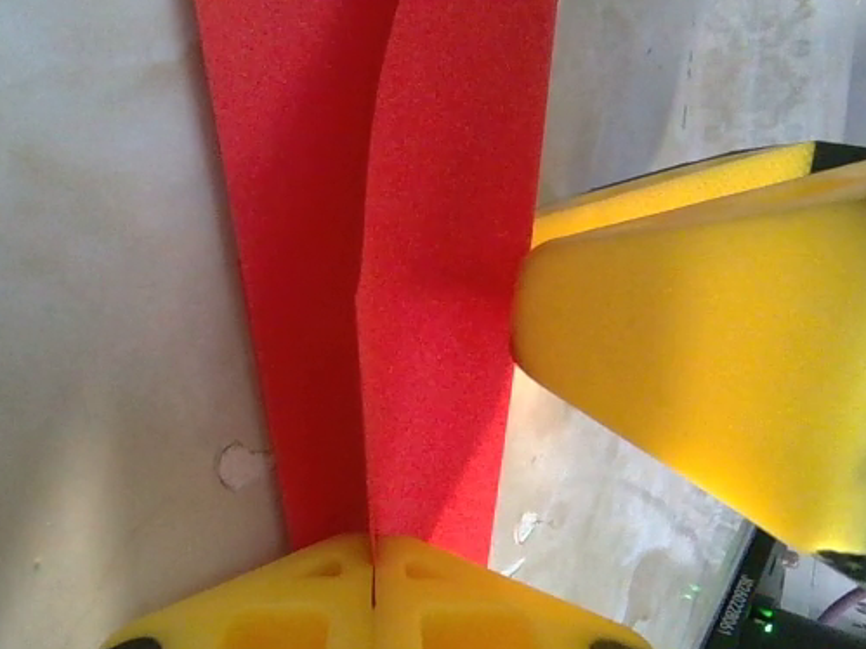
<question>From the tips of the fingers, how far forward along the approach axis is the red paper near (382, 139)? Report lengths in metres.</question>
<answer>About 0.020 metres, forward only.</answer>
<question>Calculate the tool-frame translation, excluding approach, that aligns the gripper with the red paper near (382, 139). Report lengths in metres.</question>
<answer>It's 0.001 metres right and 0.054 metres up in the gripper's frame.</answer>
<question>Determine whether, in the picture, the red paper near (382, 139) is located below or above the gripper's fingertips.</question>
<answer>In the picture, the red paper near (382, 139) is above the gripper's fingertips.</answer>
